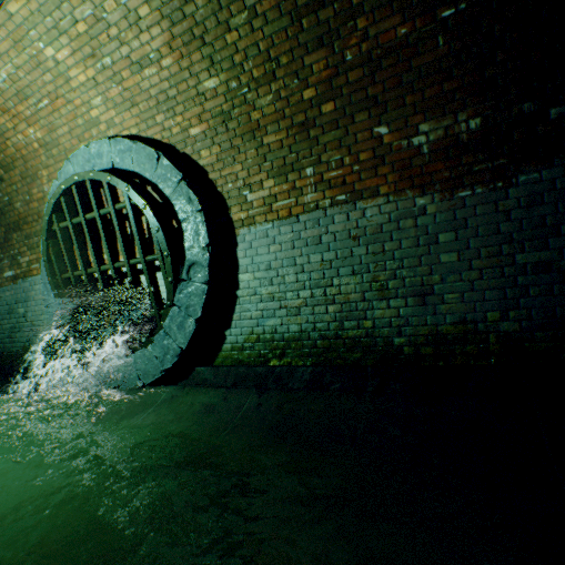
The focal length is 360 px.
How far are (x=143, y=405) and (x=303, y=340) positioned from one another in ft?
7.09

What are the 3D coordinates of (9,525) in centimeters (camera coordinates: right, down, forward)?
(-184, 164, 216)

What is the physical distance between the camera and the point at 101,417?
4126 millimetres

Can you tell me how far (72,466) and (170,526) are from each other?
167cm

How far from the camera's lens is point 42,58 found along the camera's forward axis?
430cm

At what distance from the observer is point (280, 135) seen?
4017 mm

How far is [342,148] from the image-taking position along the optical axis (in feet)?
12.3

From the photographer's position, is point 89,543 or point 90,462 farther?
point 90,462

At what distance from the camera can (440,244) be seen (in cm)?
337

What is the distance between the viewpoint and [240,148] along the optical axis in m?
4.23

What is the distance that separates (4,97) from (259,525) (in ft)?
20.0

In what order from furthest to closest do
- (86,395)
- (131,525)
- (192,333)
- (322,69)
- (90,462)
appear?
(86,395)
(192,333)
(322,69)
(90,462)
(131,525)

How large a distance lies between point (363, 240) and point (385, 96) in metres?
1.34

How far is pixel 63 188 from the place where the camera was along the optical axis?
186 inches

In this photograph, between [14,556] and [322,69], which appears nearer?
[14,556]

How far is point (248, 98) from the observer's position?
13.2 feet

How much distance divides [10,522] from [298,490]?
198 centimetres

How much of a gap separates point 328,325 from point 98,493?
255 centimetres

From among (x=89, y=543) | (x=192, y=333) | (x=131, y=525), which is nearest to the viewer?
(x=89, y=543)

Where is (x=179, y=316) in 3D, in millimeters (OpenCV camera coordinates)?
(-1285, 438, 4299)

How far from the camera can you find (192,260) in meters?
4.25

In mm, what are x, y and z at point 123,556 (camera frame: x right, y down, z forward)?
(-879, 1521, 1810)
